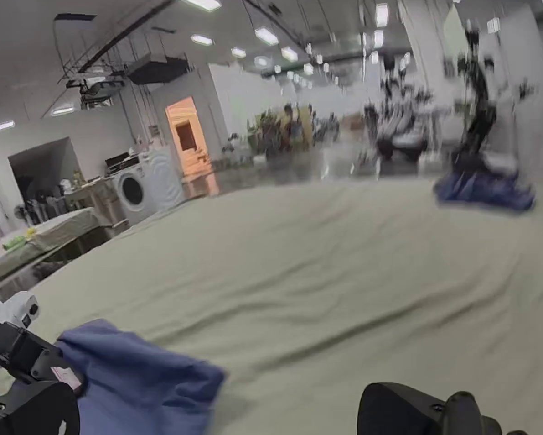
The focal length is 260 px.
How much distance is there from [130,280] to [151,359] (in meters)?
0.368

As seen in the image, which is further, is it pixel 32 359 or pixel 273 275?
pixel 273 275

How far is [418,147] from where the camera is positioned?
3.490 metres

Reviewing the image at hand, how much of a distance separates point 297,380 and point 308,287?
0.168 m

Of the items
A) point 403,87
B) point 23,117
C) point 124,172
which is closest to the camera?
point 124,172

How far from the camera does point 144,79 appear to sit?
20.367 ft

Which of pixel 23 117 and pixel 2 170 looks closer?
pixel 2 170

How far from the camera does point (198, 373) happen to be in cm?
19.6

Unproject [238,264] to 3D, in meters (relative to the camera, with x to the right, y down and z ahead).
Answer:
(-0.062, 0.090, 0.491)

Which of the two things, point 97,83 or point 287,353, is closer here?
point 287,353

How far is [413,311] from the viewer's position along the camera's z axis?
29.4 cm

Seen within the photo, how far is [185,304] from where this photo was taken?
38.4 centimetres

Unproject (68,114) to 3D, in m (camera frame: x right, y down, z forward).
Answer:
(-5.437, -3.255, 5.499)

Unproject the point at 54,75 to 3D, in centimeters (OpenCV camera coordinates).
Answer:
(-573.8, -453.7, 499.5)

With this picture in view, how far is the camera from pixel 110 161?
261.04 inches

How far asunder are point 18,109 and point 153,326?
305.64 inches

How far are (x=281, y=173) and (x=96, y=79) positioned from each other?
5.918 m

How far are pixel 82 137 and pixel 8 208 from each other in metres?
2.941

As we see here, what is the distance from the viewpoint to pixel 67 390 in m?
0.057

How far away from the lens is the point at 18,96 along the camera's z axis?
4063 mm

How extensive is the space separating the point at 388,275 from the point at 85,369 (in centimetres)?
42.6

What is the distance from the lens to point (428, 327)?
263 mm

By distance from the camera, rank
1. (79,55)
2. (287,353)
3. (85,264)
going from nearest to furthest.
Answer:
(287,353) < (85,264) < (79,55)
